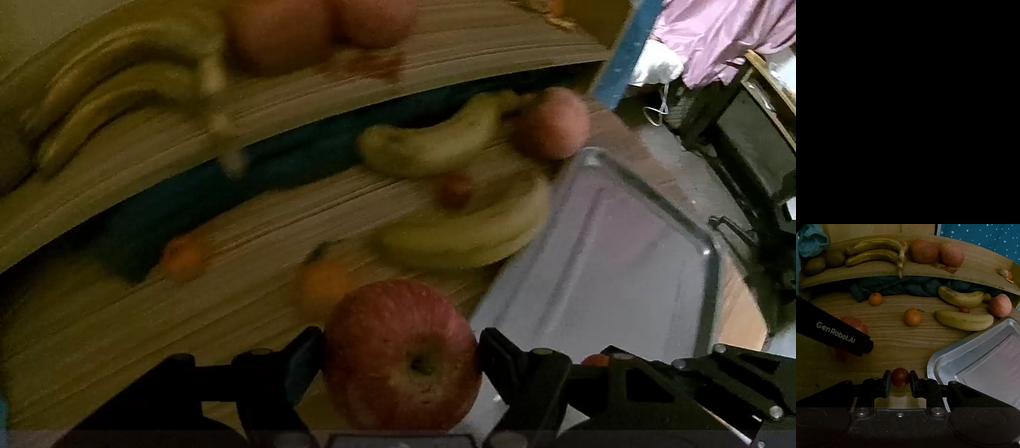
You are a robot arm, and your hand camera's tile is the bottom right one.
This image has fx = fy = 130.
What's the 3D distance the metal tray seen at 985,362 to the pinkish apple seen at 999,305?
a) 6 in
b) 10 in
a)
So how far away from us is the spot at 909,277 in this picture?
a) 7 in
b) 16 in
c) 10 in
c)
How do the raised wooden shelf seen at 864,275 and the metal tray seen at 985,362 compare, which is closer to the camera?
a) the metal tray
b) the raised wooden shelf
a)
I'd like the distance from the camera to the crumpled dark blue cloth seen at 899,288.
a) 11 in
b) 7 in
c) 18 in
a)
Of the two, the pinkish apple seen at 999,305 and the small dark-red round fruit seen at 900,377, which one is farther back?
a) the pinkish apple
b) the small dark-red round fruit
a)
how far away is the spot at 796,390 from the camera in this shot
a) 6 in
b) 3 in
a)
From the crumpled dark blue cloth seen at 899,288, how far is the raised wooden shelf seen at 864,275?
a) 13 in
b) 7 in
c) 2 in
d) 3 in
d)
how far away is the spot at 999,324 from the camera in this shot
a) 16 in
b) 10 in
b)
